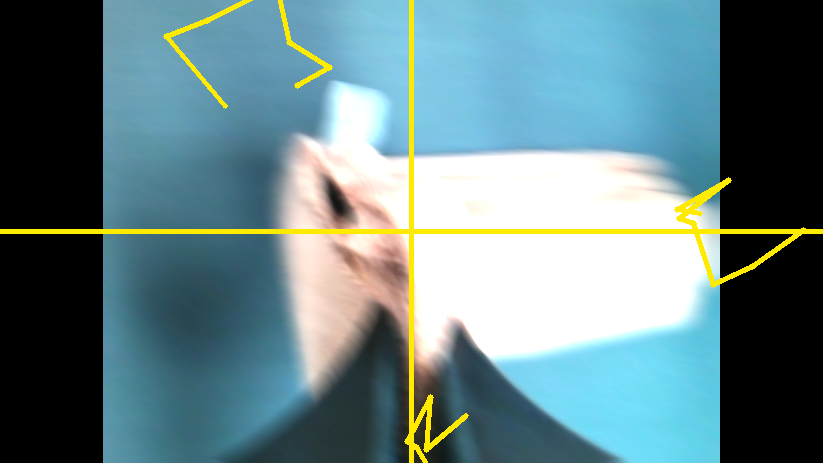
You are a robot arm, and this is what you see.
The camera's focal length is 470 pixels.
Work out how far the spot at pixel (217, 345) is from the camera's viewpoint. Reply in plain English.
It's 21.6 cm away.

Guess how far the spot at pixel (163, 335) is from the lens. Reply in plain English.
Maybe 20.8 cm.

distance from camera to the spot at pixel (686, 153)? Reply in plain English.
Approximately 33.5 cm.

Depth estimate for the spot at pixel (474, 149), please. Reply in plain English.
27.2 cm or so.

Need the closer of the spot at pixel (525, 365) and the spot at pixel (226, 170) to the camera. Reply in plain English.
Looks like the spot at pixel (226, 170).

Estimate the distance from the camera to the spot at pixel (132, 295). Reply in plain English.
It's about 20.4 cm away.

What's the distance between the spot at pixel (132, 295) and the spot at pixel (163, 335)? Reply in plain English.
Somewhere around 2.1 cm.

